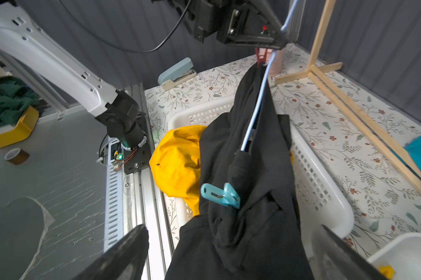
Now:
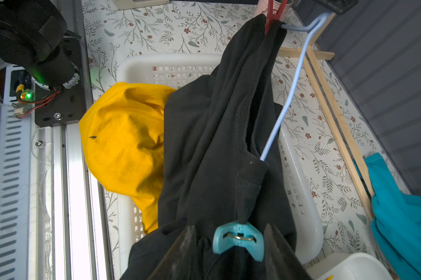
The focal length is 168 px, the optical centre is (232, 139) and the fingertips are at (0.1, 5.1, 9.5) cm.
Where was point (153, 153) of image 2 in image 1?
[195, 170]
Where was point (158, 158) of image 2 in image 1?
[199, 173]
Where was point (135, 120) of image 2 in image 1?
[181, 150]
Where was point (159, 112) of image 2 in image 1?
[196, 144]
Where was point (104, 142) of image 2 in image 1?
[164, 166]
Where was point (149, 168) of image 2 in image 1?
[193, 179]
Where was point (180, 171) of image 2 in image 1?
[210, 178]
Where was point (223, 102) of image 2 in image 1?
[235, 127]
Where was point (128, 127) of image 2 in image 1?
[177, 154]
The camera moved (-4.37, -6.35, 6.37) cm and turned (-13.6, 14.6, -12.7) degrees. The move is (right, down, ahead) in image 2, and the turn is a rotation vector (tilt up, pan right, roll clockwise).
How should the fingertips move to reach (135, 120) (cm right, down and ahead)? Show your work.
Same point in image 1: (181, 150)
Lens distortion: small, but non-square pixels can throw off triangulation
Depth ≈ 23.4 cm
Right of the camera = (x - centre x) · depth / focal length = (135 - 232) · 23.4 / 168 = -13.5 cm
Down from the camera = (y - centre y) · depth / focal length = (120 - 139) · 23.4 / 168 = -2.6 cm
Offset = (right, down, depth) - fingertips = (-13.5, -2.6, 23.4) - (0.1, 5.1, 9.5) = (-13.6, -7.7, 13.9) cm
If I closed now, would that point be between the fingertips? no
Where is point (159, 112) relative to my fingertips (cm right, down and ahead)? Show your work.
Same point in image 1: (196, 144)
Lens distortion: small, but non-square pixels can throw off triangulation
Depth ≈ 27.1 cm
Right of the camera ≈ -11.7 cm
Down from the camera ≈ -4.0 cm
Offset = (right, down, depth) - fingertips = (-11.7, -4.0, 27.1) - (0.1, 5.1, 9.5) = (-11.8, -9.1, 17.6) cm
If I closed now, would that point be between the fingertips? no
